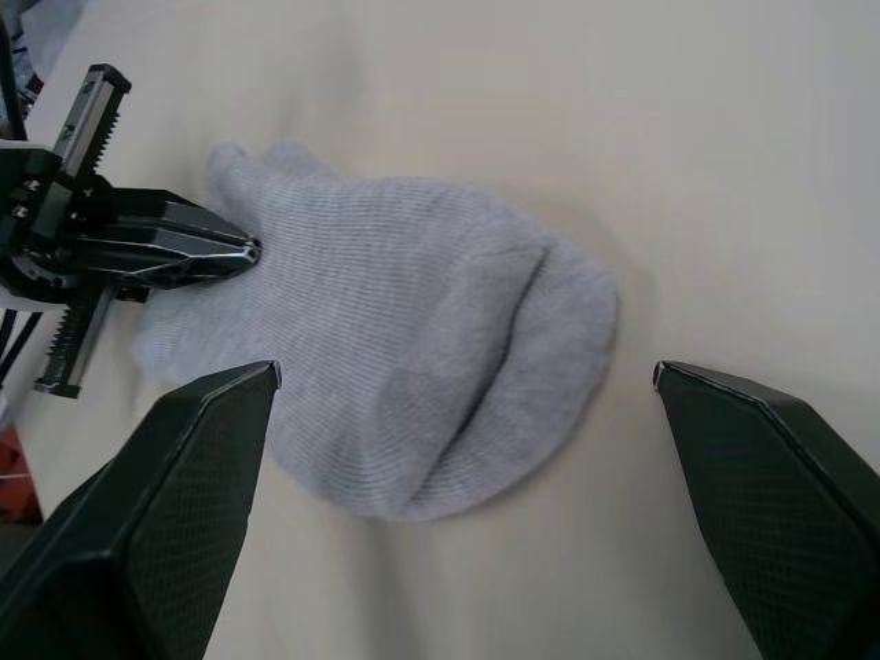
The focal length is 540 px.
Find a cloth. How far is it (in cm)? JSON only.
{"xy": [437, 330], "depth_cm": 11.5}
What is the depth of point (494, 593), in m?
0.107
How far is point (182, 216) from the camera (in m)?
0.176
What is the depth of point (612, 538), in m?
0.096
